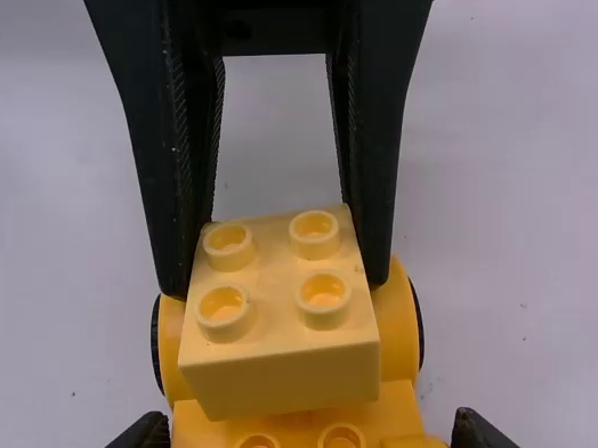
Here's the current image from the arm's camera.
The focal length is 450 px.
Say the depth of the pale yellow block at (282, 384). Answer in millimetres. ~79mm
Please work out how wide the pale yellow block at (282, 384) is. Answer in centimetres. ~3.3cm
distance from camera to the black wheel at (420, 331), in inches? ~4.1in
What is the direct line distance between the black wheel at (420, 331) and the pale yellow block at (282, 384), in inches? ~1.6in
